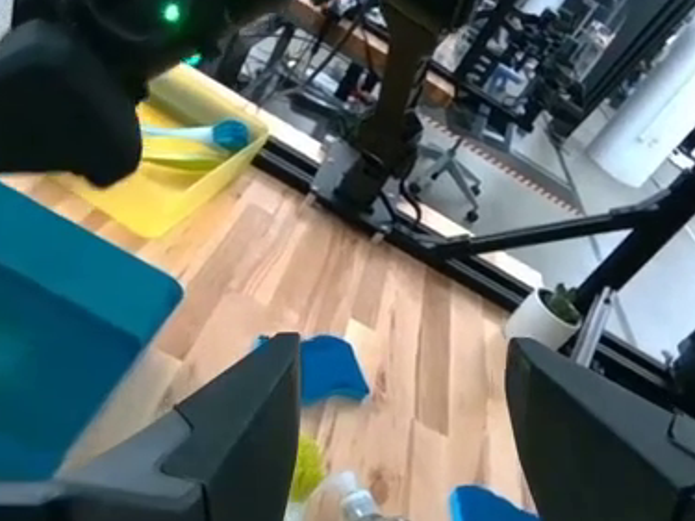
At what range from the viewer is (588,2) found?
4353mm

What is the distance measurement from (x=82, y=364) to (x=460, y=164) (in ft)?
11.86

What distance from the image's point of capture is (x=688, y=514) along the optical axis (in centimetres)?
5.8

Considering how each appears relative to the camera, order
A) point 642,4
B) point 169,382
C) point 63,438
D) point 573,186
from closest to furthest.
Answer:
point 63,438, point 169,382, point 642,4, point 573,186

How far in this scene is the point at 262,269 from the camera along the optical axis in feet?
2.18

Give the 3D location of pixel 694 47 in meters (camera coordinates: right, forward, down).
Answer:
(2.728, 4.631, -1.677)

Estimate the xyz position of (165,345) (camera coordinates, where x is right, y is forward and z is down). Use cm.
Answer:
(-15.4, 51.5, 7.3)

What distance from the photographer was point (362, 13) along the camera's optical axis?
1796 millimetres

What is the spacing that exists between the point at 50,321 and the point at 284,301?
236mm

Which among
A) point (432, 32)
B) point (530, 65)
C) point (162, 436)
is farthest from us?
point (530, 65)

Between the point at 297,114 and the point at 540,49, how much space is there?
1.15m

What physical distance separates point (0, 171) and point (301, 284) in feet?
1.41

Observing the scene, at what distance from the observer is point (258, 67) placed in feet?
9.20

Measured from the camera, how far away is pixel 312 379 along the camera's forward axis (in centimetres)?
55.4

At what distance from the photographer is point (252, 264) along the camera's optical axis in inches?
26.01

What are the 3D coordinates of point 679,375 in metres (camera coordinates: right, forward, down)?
(0.523, 0.928, 0.181)

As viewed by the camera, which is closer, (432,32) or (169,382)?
(169,382)

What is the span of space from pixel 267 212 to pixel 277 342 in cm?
66.3

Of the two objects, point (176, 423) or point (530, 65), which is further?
point (530, 65)

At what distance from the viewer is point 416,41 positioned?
58.7 centimetres

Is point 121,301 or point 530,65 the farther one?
point 530,65

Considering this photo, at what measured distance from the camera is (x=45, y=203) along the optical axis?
0.57m

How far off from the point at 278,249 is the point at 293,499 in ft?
1.12
